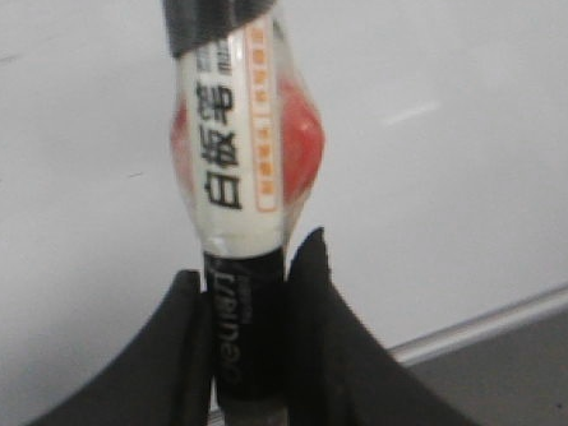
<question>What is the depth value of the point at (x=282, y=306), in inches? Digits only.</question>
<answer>4.3</answer>
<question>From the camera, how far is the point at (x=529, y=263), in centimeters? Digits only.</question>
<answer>32.4</answer>
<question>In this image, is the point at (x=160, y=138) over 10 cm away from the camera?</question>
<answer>Yes.</answer>
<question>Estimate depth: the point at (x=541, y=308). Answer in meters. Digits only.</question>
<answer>0.344</answer>
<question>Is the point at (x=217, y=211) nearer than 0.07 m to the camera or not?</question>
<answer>No.</answer>
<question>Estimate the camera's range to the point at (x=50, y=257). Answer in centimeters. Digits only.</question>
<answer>26.2</answer>
